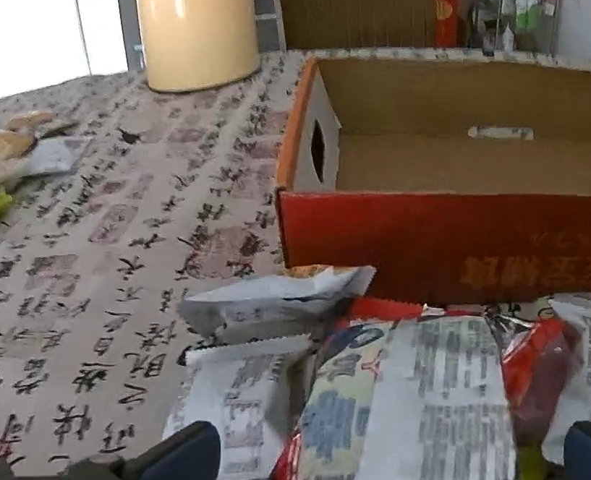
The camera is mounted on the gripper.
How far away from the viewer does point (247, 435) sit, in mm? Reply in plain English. The camera is separated from point (247, 435) by 189 mm.
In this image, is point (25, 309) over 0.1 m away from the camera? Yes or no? Yes
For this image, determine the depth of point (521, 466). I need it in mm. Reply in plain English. The distance from the camera to point (521, 466) is 163 mm.
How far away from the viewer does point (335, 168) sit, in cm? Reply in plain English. The range from the camera to point (335, 168) is 39.7 cm.
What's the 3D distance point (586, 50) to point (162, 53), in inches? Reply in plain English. Point (586, 50) and point (162, 53) are 66.3 in apart.
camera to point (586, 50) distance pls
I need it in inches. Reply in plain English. From the lens, point (586, 50) is about 66.1 in away.
